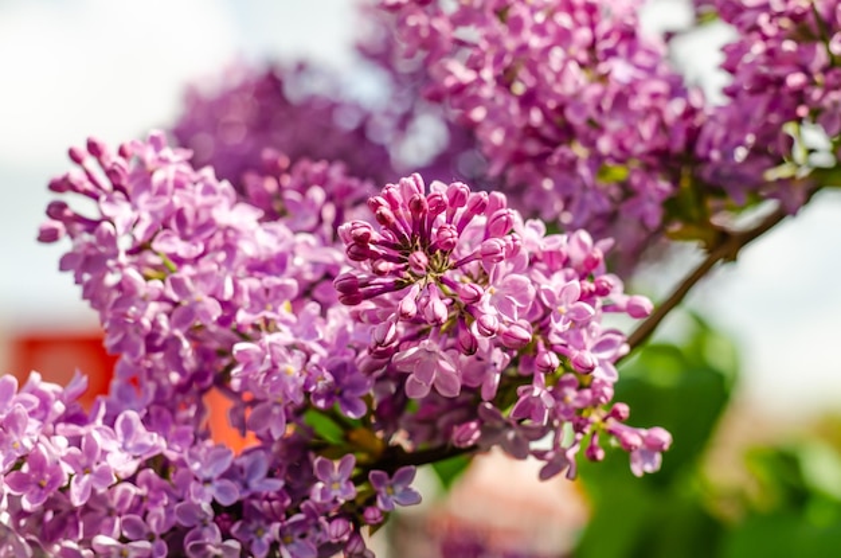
Estimate the real-world distance between the individual lilac floret near (87, 469) and the lilac flower cluster near (492, 326). Use cm. Roughly is fine. Return JSON.
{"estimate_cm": 10}
Range to the thin stem near (703, 269) (cm)? Roughly is fine. Return JSON.
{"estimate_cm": 44}
